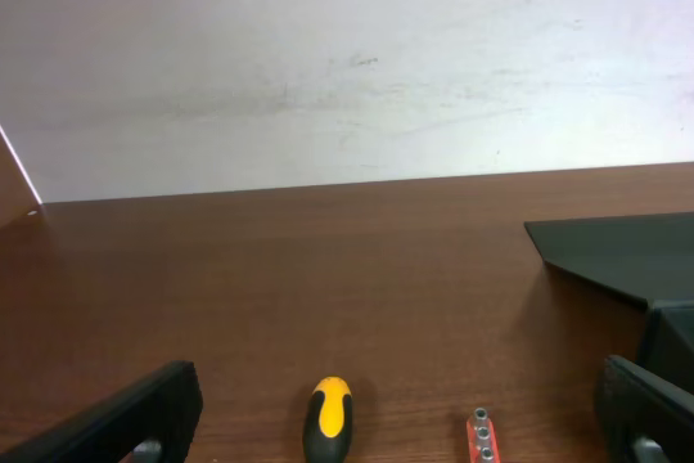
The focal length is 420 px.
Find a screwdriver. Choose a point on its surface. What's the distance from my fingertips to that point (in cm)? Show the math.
Where the fingertips would meet: pixel (395, 380), depth: about 9.5 cm
Screwdriver: pixel (328, 423), depth: about 24.4 cm
Forward = object depth - fingertip depth = 24.4 - 9.5 = 14.9 cm
Right of the fingertips: about -4.1 cm
Down from the fingertips: about 7.8 cm
Total distance = sqrt(forward^2 + right^2 + down^2) = sqrt(14.9^2 + (-4.1)^2 + 7.8^2) = 17.3 cm
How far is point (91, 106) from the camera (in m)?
0.549
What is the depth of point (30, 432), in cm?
28.0
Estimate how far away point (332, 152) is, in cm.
59.7
